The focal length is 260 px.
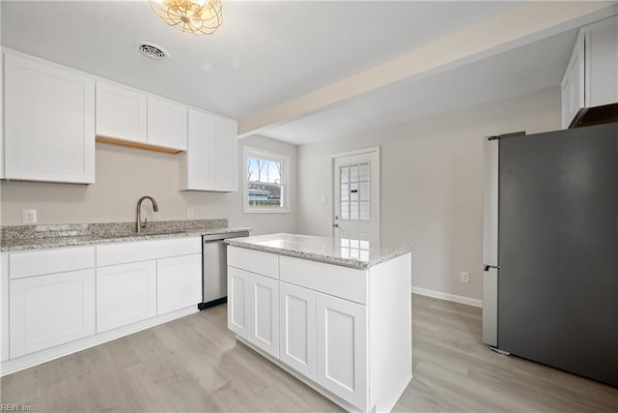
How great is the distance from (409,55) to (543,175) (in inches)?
52.7

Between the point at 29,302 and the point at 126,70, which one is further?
the point at 126,70

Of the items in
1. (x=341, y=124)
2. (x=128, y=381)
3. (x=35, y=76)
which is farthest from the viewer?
(x=341, y=124)

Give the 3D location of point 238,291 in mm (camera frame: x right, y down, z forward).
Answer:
(-588, 705, 2127)

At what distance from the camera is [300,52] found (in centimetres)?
206

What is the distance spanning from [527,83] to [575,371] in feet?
8.14

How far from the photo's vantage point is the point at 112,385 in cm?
169

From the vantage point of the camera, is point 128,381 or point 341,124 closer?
point 128,381

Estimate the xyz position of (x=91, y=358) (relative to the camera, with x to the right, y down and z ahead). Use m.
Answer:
(-1.70, 1.19, 2.01)

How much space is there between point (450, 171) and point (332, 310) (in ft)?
8.55

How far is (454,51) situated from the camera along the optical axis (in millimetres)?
1846

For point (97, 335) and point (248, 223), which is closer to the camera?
point (97, 335)

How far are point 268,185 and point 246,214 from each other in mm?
723

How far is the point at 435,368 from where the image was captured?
186 centimetres

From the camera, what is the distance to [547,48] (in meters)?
1.98

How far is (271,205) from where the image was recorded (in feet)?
15.1

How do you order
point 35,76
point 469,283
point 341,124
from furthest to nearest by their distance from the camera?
point 341,124, point 469,283, point 35,76

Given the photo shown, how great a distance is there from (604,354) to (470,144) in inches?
86.9

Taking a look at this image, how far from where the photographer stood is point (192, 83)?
257 cm

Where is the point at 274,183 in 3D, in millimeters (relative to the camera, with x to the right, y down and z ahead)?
(-623, -421, 4660)

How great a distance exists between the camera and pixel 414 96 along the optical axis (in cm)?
281

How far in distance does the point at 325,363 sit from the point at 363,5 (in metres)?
2.17

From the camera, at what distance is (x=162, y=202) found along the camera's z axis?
3.14 m
